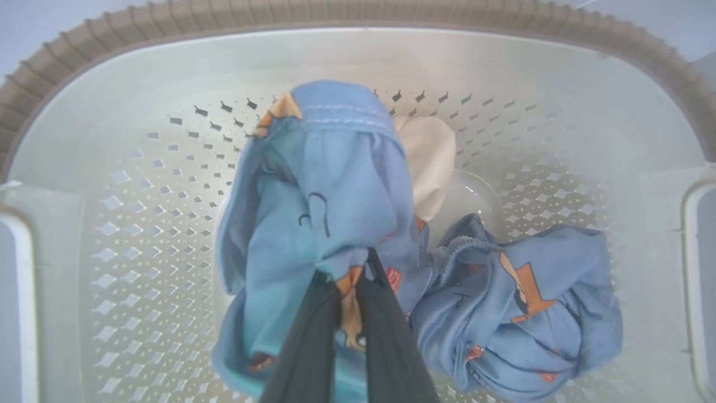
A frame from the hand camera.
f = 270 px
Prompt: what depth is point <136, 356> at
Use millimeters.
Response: about 140 millimeters

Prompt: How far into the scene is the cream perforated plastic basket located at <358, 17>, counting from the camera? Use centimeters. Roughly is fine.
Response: about 11 centimeters

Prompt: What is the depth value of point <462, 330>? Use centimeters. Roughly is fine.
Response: about 15 centimeters

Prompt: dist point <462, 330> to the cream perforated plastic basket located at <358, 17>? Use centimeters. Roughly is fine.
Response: about 16 centimeters

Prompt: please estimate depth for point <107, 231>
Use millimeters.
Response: about 131 millimeters

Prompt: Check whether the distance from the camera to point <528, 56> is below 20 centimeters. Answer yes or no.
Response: yes

